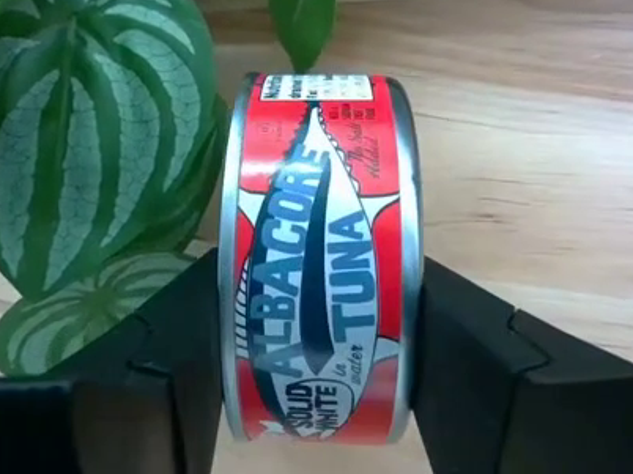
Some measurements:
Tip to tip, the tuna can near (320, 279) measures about 71 millimeters.
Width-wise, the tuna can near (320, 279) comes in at 34 millimeters.
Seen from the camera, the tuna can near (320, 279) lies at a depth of 85 millimeters.
